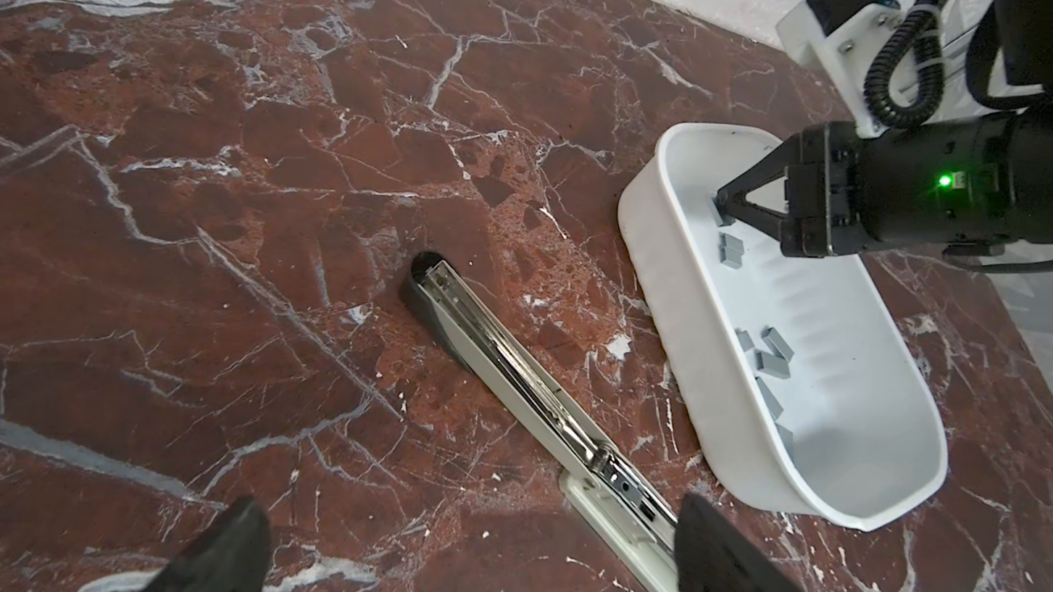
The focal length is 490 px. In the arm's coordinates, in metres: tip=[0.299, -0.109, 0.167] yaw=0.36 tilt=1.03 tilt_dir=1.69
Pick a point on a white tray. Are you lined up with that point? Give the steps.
White tray: pixel (861, 463)
Where the gripper would land if it went straight down: (334, 537)
Error right in the image: about 0.340 m
Error up in the image: about 0.039 m
Image right, in the arm's axes = (cos(yaw), sin(yaw)) = (cos(0.36), sin(0.36)) = (0.936, 0.352)
Image up, in the arm's axes = (-sin(yaw), cos(yaw)) = (-0.352, 0.936)
Move = error right * image right + error up * image up = 0.340 * (0.936, 0.352) + 0.039 * (-0.352, 0.936) = (0.305, 0.156) m
Target = tip + move = (0.299, -0.109) + (0.305, 0.156) = (0.604, 0.047) m
Distance to move = sqrt(0.305^2 + 0.156^2) = 0.343 m
Lined up (within 0.02 m)? 0.343 >= 0.02, so no
